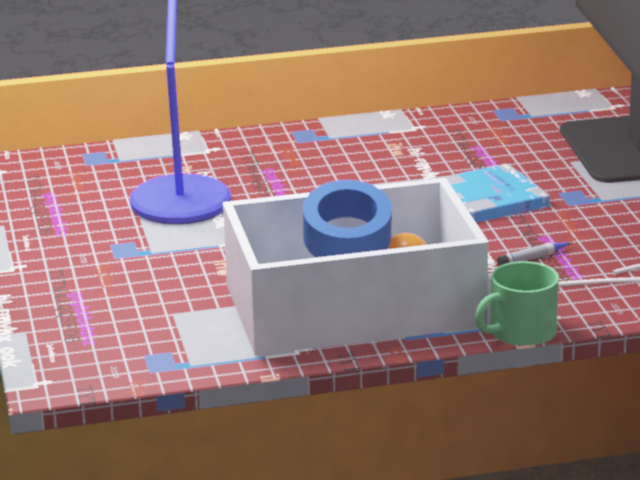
Q: What's the depth to the mug near x=521, y=304 in m? Return JSON.
A: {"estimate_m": 2.55}
Q: What's the depth of the marker near x=531, y=253 in this frame in m? Return JSON.
A: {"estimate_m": 2.78}
Q: Along the viewing direction, how far away is the spot at pixel x=479, y=294 in m? Return JSON.
A: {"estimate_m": 2.60}
